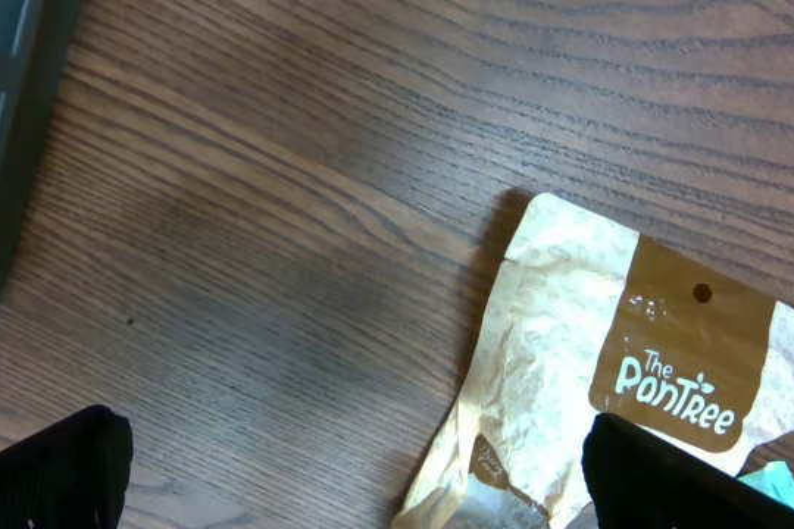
State the distance between the gripper fingertips and the brown pouch at pixel [625, 332].
A. 12.7 cm
B. 5.6 cm
C. 8.4 cm
D. 3.7 cm
A
